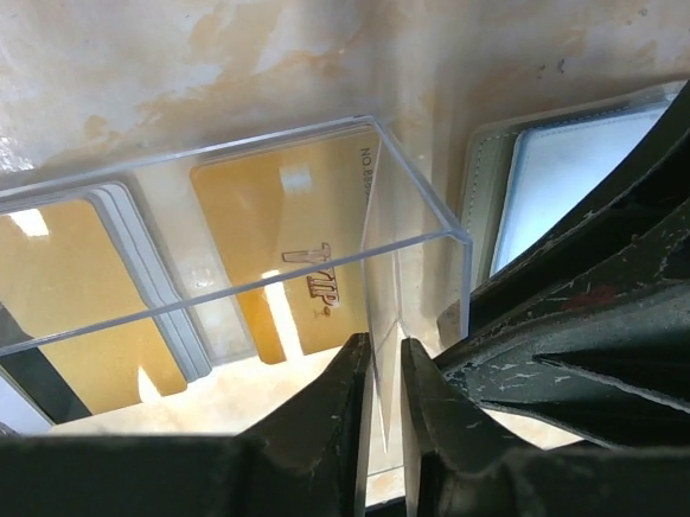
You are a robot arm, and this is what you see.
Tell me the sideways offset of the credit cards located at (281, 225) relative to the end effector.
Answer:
Looks like 0.032 m to the left.
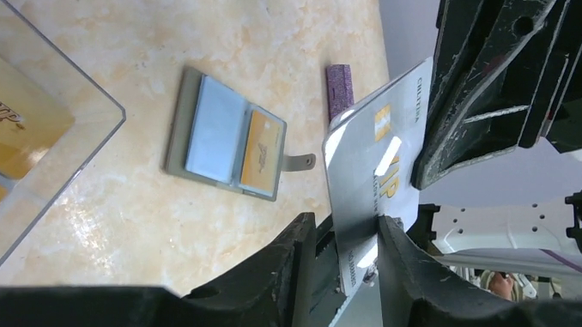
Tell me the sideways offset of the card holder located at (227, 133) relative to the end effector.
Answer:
Looks like 0.120 m to the left.
